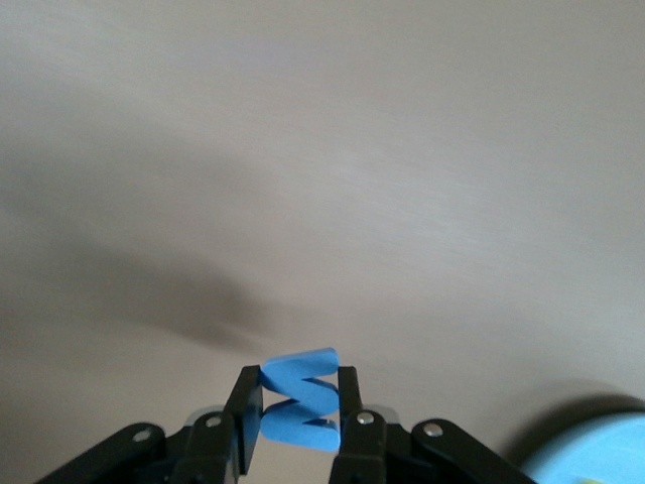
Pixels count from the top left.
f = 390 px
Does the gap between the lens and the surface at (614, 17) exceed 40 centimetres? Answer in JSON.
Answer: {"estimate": false}
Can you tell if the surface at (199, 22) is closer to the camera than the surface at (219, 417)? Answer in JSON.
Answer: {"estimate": false}
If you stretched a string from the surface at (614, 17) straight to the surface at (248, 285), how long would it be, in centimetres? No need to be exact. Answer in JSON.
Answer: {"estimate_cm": 27}
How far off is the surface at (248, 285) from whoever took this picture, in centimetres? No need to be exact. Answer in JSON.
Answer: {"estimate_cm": 22}
